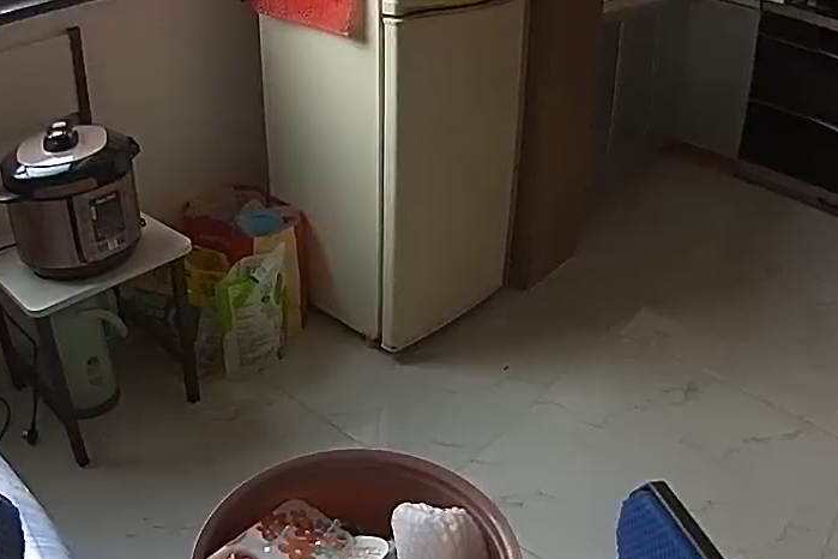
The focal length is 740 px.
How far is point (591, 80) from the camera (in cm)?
194.9
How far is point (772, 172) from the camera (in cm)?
264.8
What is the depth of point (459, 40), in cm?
155.2
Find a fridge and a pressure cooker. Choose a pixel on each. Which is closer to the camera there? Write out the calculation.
Fridge: at (393, 118), depth ≈ 152.3 cm
Pressure cooker: at (67, 188), depth ≈ 130.7 cm
Depths: 130.7 < 152.3
Closer: pressure cooker
